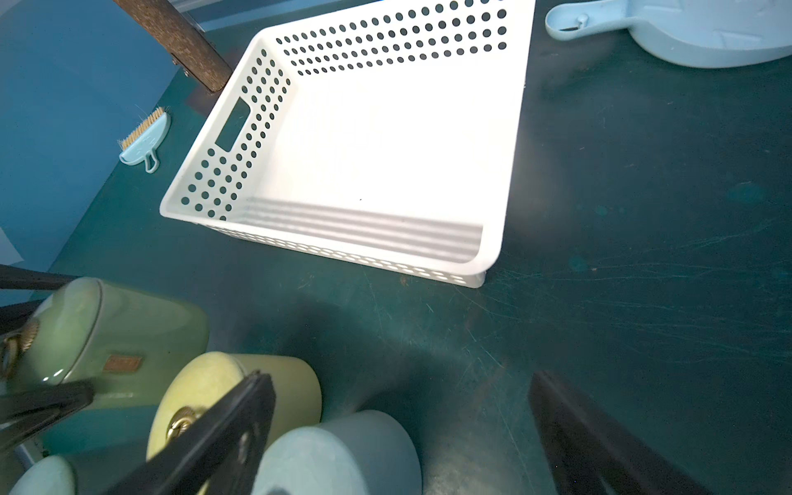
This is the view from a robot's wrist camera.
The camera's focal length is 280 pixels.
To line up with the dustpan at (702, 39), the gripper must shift right.
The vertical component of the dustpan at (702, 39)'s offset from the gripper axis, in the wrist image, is 5 inches up.
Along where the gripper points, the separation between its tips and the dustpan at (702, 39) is 9 inches.
